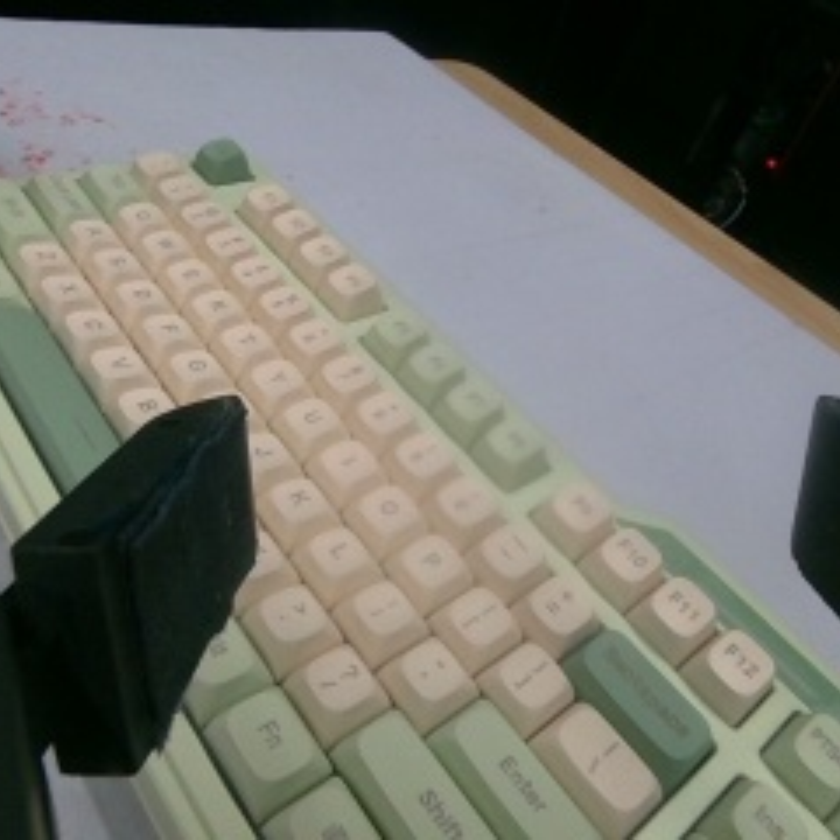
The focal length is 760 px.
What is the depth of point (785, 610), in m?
0.261
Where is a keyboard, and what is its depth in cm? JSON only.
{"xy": [495, 670], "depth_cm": 17.7}
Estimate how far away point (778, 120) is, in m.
1.815
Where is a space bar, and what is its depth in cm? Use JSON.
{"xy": [64, 428], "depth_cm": 19.6}
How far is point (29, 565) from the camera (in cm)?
6.4
